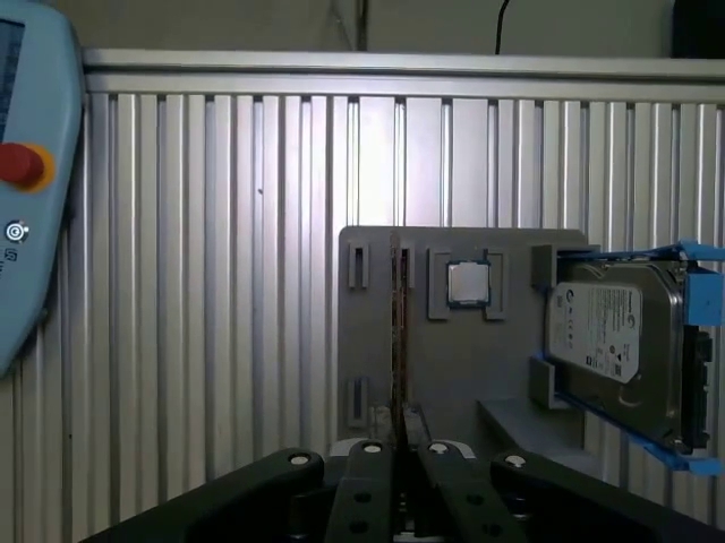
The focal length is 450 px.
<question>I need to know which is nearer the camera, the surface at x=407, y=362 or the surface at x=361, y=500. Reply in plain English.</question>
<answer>The surface at x=361, y=500 sits closer.</answer>
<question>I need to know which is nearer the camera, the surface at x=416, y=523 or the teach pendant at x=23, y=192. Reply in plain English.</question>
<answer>The surface at x=416, y=523 sits closer.</answer>
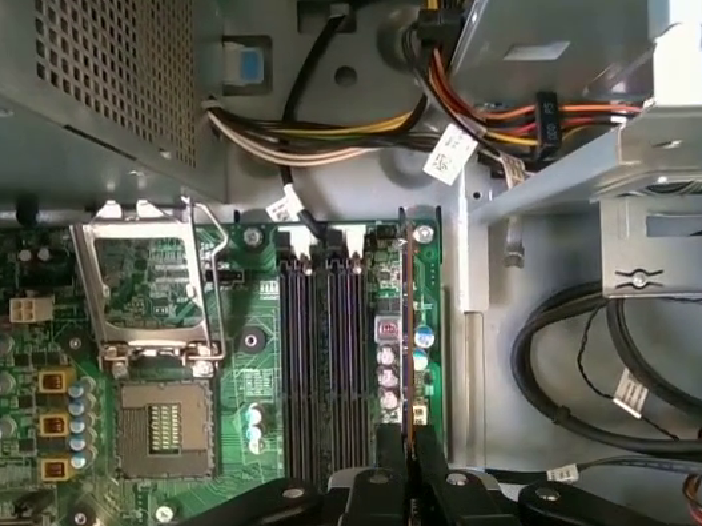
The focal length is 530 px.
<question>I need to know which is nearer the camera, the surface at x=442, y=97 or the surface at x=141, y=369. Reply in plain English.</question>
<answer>The surface at x=442, y=97 sits closer.</answer>
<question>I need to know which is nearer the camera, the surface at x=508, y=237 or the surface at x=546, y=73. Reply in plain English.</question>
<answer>The surface at x=546, y=73 sits closer.</answer>
